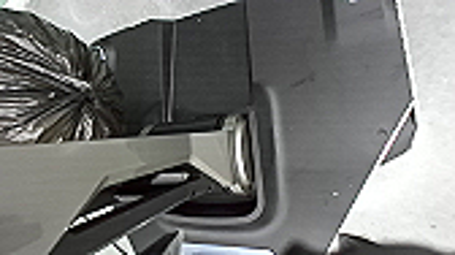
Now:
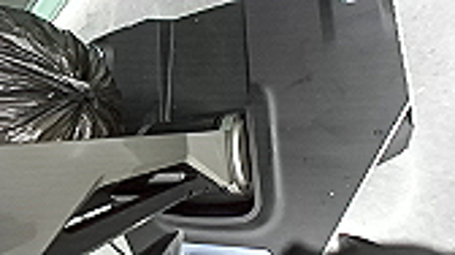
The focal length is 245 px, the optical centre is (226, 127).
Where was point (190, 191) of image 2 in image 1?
[193, 191]
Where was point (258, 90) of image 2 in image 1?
[261, 90]
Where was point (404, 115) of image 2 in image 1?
[407, 116]
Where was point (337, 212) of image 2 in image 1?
[339, 214]
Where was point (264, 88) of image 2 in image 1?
[266, 88]
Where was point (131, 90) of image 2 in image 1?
[132, 91]
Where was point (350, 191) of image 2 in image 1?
[353, 191]
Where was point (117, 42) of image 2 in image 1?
[120, 42]
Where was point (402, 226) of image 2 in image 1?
[405, 226]
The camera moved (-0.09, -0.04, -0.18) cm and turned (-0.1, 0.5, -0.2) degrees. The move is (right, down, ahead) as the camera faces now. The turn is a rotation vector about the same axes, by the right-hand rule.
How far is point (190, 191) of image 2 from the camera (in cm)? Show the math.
Same point in image 1: (193, 191)
Lens distortion: small
Without the rotation = (193, 191) rotated by (0.1, -0.5, 0.2) degrees = (191, 191)
Disparity in x = 191 − 190 = 1 px, too small to triangulate
Depth ≈ 26.8 cm
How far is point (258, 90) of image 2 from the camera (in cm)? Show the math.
Same point in image 1: (261, 90)
Lens distortion: small
Without the rotation = (261, 90) rotated by (0.1, -0.5, 0.2) degrees = (259, 90)
Disparity in x = 259 − 258 = 1 px, too small to triangulate
Depth ≈ 40.0 cm
